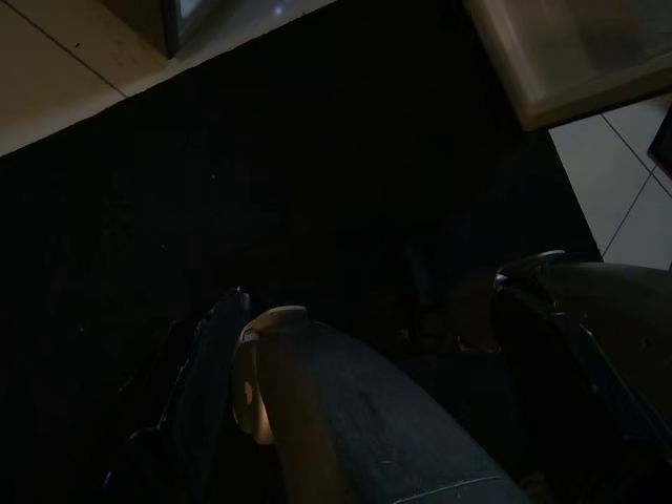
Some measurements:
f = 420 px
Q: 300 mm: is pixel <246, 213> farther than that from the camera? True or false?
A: true
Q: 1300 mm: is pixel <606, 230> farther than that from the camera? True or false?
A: false
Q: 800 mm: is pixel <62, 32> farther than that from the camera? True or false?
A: false
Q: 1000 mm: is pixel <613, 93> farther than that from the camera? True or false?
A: false
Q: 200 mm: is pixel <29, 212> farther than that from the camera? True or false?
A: true
